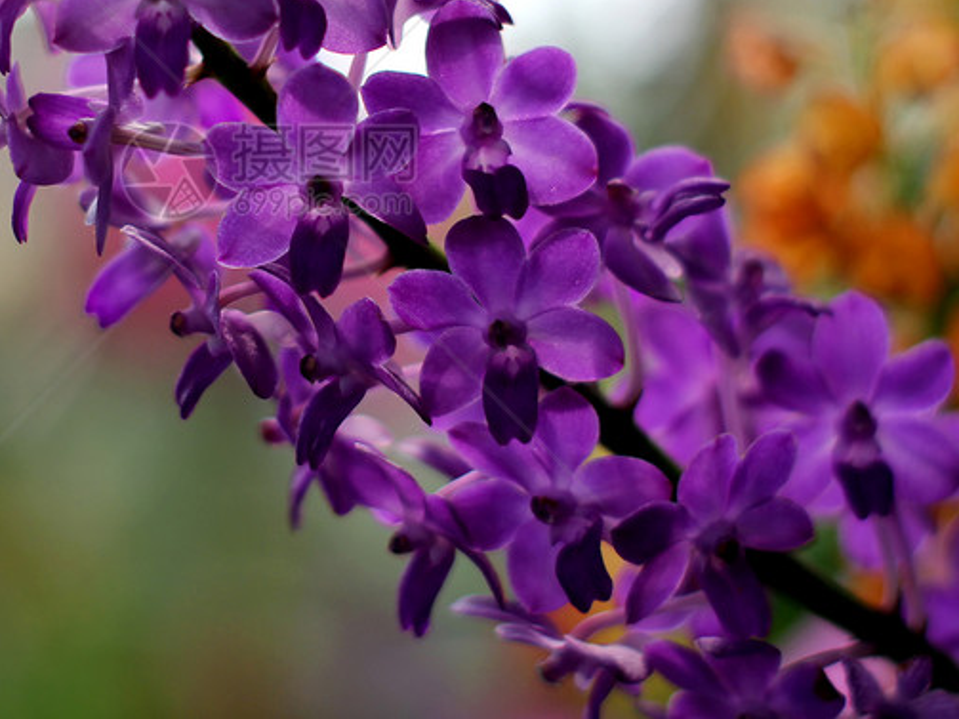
Planning a pinch grasp: is the purple orchid flower @ (x=506, y=323) narrower than the 6cm finger gap? yes
Looking at this photo, what's the depth of the purple orchid flower @ (x=506, y=323) in centimeters? Just the number. 19.1
